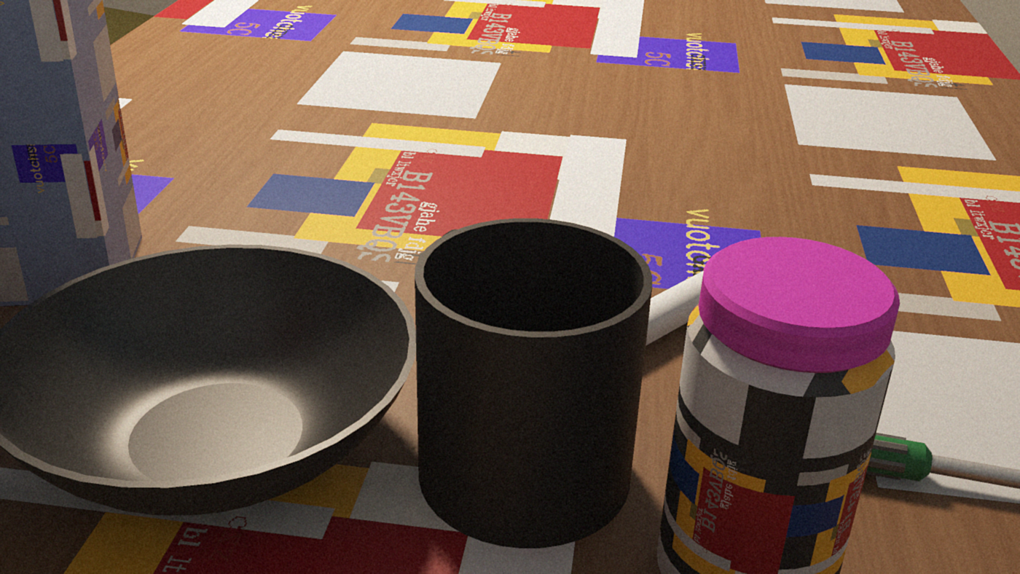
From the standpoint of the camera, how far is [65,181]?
0.476 meters

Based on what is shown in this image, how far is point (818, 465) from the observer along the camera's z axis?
306 millimetres

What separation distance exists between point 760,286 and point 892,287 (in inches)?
1.51

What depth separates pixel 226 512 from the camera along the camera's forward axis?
389 millimetres

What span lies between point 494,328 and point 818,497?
0.361 feet

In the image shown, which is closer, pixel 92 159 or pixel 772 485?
pixel 772 485

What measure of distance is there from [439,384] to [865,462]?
0.452ft

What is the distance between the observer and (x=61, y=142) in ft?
1.532

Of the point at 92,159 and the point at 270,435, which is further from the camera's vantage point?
the point at 92,159

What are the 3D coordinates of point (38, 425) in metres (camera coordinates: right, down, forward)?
(-0.175, 0.052, 0.396)

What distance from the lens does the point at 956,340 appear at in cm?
50.4

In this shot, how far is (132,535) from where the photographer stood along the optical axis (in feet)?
1.240

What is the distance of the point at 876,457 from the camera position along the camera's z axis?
40.9 centimetres

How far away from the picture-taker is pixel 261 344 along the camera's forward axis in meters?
0.463

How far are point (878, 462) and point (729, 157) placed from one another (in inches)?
12.33

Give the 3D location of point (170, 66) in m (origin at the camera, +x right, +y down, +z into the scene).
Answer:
(-0.255, -0.166, 0.801)

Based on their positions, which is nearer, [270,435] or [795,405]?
[795,405]
